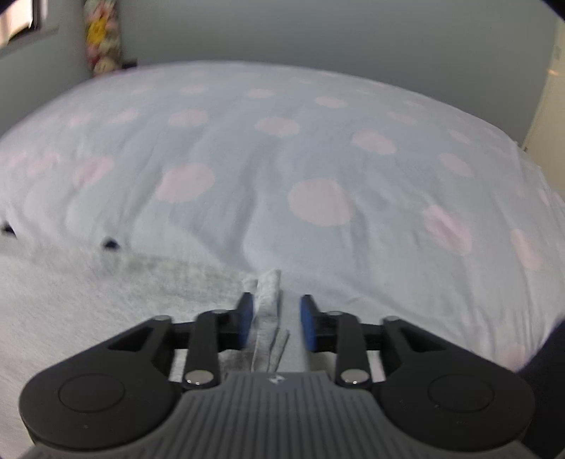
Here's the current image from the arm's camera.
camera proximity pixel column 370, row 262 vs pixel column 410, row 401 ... pixel column 410, row 401
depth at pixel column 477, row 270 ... 8.1 in
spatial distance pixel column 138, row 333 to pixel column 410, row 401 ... 3.2 in
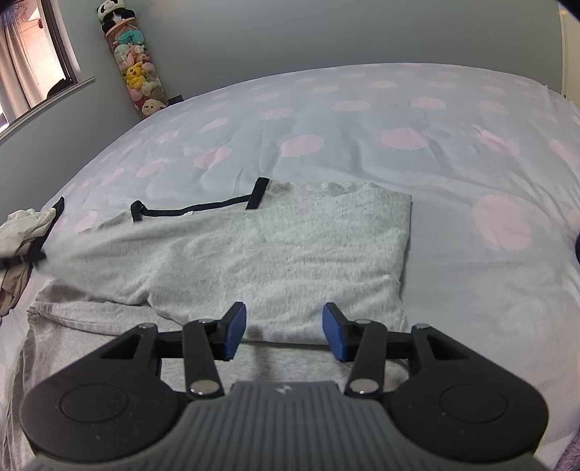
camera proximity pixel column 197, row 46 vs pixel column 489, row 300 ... pixel column 489, row 300
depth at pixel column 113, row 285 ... 9.2 in
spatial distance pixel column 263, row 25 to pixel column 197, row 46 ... 19.0 in
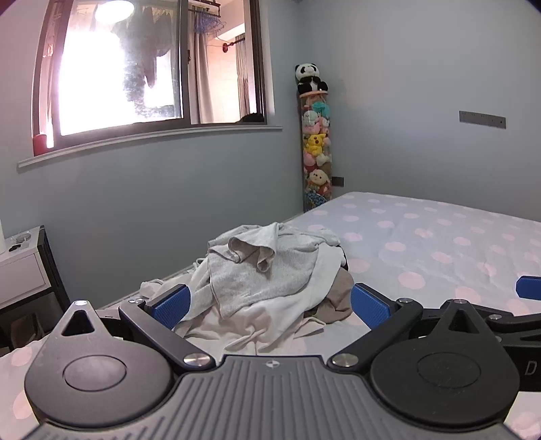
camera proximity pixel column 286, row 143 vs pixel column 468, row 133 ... pixel column 468, row 133
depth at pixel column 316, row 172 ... 85.0 in
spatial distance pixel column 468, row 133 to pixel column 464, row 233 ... 48.3 in
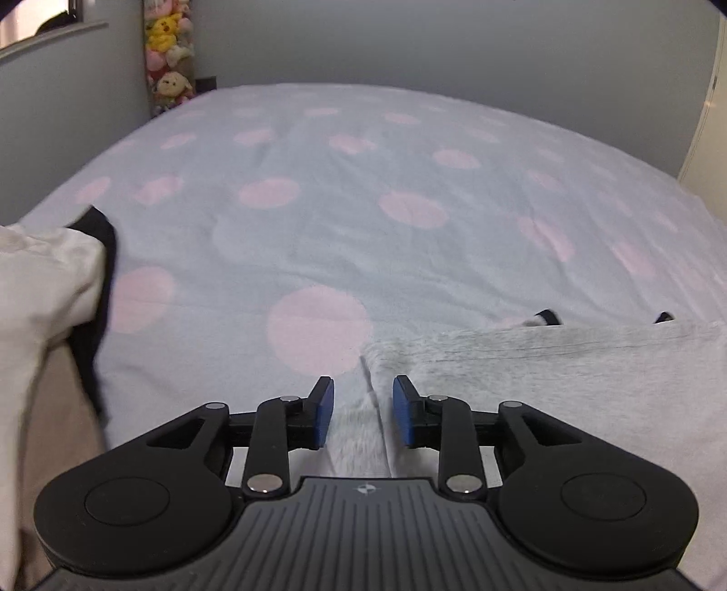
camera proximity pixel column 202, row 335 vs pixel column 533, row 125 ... pixel column 202, row 335
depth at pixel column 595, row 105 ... 42.6 in
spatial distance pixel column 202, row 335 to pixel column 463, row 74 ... 56.9 in
